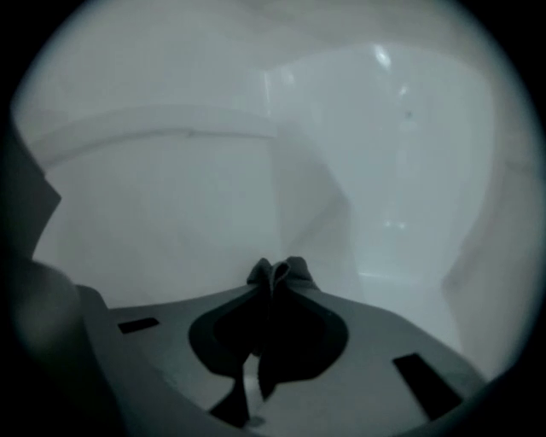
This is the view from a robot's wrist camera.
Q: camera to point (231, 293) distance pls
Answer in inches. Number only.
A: 3
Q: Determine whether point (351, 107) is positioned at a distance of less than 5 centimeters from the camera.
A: No
